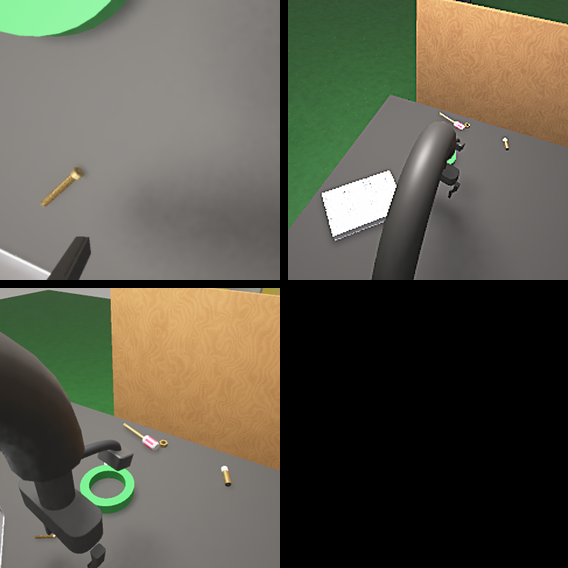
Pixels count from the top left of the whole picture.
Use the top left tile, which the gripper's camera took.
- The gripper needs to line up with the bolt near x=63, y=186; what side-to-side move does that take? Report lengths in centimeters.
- 7.9 centimeters left.
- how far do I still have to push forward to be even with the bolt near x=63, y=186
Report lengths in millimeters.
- 49 millimeters.
